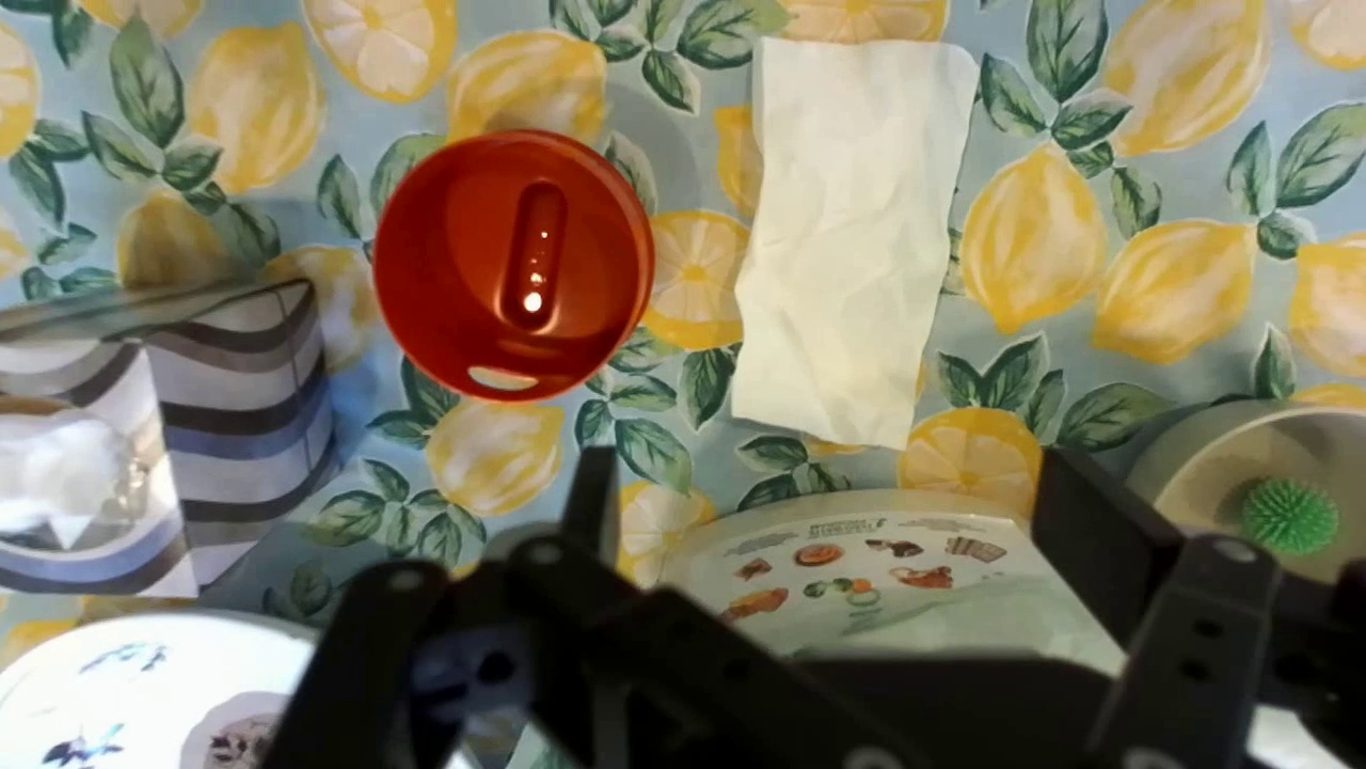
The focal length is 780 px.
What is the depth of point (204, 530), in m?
0.330
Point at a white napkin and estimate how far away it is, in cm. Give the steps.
Location: (860, 105)
Edge pixels: (824, 438), (869, 42)
Size in the image = √((869 − 824)² + (438 − 42)²) = 399 px
Physical size ≈ 19.1 cm
Depth = focal length × physical size / size in the image = 780 × 19.1 / 399 = 37.3 cm
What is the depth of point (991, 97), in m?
0.374
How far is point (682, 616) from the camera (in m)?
0.094
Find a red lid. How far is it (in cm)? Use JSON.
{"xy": [514, 247], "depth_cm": 39.5}
